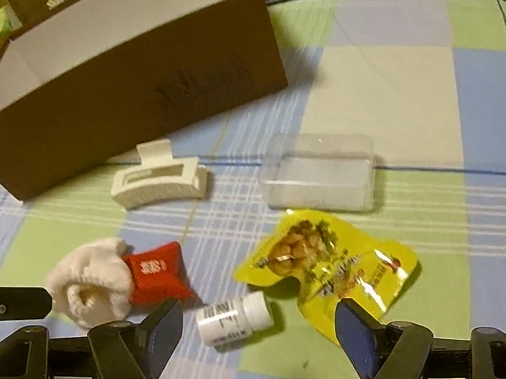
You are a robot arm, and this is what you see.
How long is the pill bottle please?
Roughly 4.7 cm

More than 6 cm wide: is that true of the pill bottle?
No

Kindly provide the distance between the yellow snack pouch at [337, 262] and the pill bottle at [234, 319].
Roughly 7.6 cm

